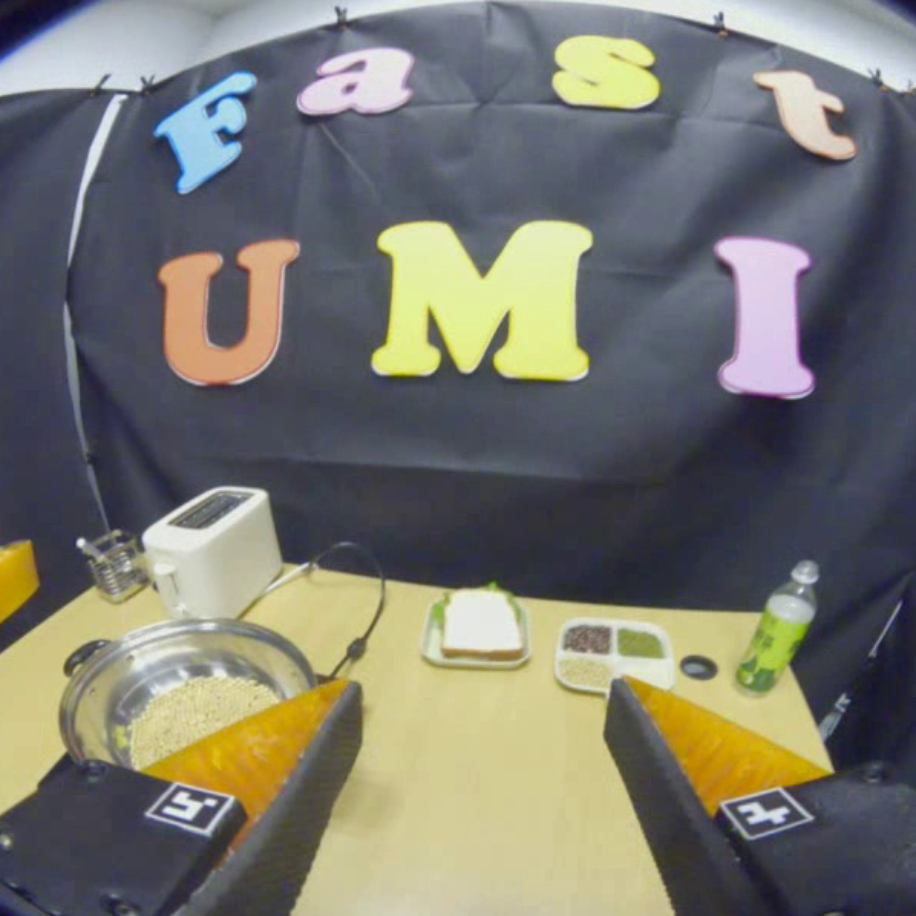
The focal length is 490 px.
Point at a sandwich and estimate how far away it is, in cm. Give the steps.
Position in the image: (480, 627)
Opposite edges: (443, 623), (520, 623)
Size in the image = 520 - 443 = 77 px
True size: about 10.4 cm
Depth = focal length * true size / size in the image = 490 * 10.4 / 77 = 66.2 cm
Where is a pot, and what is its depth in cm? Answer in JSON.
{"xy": [186, 688], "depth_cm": 38.5}
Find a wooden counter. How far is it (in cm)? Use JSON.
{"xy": [497, 794], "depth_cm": 41.5}
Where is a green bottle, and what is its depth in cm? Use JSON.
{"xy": [775, 648], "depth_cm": 48.7}
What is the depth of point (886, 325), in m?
0.598
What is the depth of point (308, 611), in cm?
70.0
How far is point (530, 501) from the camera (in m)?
0.836
